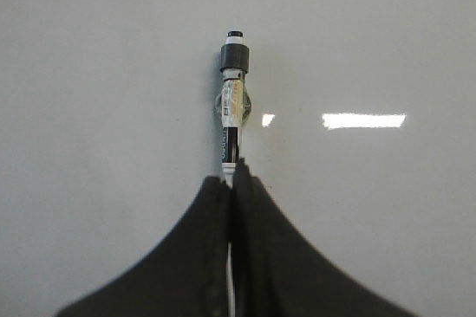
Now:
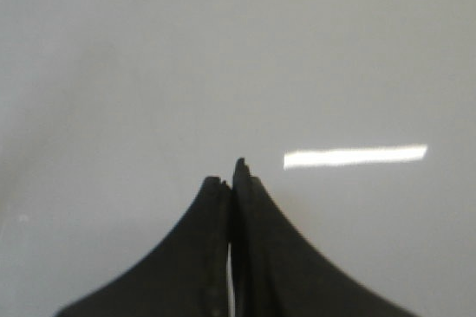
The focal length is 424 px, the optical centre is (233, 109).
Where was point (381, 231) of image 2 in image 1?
[371, 95]
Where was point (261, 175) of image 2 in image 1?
[247, 29]
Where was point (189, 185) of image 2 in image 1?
[167, 35]
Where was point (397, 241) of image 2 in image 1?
[386, 105]
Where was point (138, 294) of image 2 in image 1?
on the gripper
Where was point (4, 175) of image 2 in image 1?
out of view
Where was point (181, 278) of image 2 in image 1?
on the gripper
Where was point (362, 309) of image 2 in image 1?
on the gripper
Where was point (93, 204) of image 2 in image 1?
[59, 48]
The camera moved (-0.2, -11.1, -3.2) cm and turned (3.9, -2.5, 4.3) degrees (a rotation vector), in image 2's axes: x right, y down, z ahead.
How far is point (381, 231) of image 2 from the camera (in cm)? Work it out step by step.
Match in image 1: (371, 95)
Lens distortion: small
Without the rotation = (371, 95) rotated by (-3.9, 2.5, -4.3) degrees = (391, 113)
Shift in y = 113 − 231 = -118 px
Pixels from centre = 113 − 109 = 4 px
Depth = (focal length × move down − pixels from centre × move ahead) / shift = (424 × (-11.1) − 4 × (-3.2)) / (-118) = (-4706.4 − (-12.8)) / (-118) = -4693.6 / (-118) = 39.8 cm
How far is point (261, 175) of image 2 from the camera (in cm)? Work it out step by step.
Match in image 1: (247, 29)
Lens distortion: small
Without the rotation = (247, 29) rotated by (-3.9, 2.5, -4.3) degrees = (260, 57)
Shift in y = 57 − 175 = -118 px
Pixels from centre = 57 − 109 = -52 px
Depth = (focal length × move down − pixels from centre × move ahead) / shift = (424 × (-11.1) − (-52) × (-3.2)) / (-118) = (-4706.4 − 166.4) / (-118) = -4872.8 / (-118) = 41.3 cm
